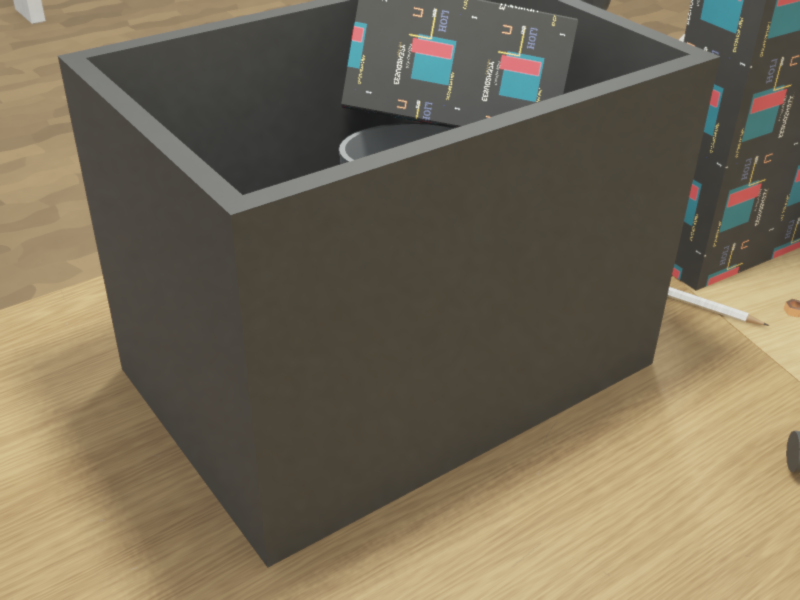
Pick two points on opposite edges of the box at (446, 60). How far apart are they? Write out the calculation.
Actual size ≈ 12.3 cm
Opposite edges: (351, 44), (565, 80)
Size in the image = √((565 − 351)² + (80 − 44)²) = 217 px
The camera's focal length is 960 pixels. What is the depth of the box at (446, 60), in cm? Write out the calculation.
Depth = focal length × actual size / size in the image = 960 × 12.3 / 217 = 54.4 cm
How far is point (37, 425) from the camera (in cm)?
59.9
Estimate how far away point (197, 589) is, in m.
0.50
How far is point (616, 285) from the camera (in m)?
0.58
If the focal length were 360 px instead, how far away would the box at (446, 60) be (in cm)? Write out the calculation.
Depth = focal length × actual size / size in the image = 360 × 12.3 / 217 = 20.4 cm
